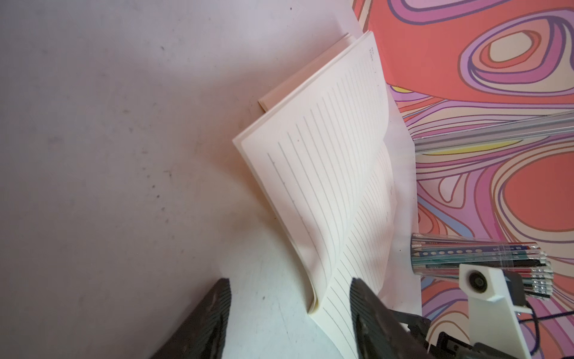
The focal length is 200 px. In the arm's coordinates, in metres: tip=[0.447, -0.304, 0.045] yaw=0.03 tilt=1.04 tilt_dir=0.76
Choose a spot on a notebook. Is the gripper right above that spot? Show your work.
Notebook: pixel (314, 150)
Spot straight below the gripper: (252, 279)
Offset right in the image ≈ 0.017 m
Offset up in the image ≈ 0.067 m
Image right, in the arm's axes = (cos(yaw), sin(yaw)) = (cos(0.03), sin(0.03)) = (1.000, 0.030)
Image up, in the arm's axes = (-sin(yaw), cos(yaw)) = (-0.030, 1.000)
Move = offset right * image right + offset up * image up = 0.017 * (1.000, 0.030) + 0.067 * (-0.030, 1.000) = (0.015, 0.068) m
Goal = tip + move = (0.447, -0.304) + (0.015, 0.068) = (0.462, -0.236) m
Length of the move = sqrt(0.015^2 + 0.068^2) = 0.070 m
Lined up (within 0.02 m)? 0.070 >= 0.02, so no
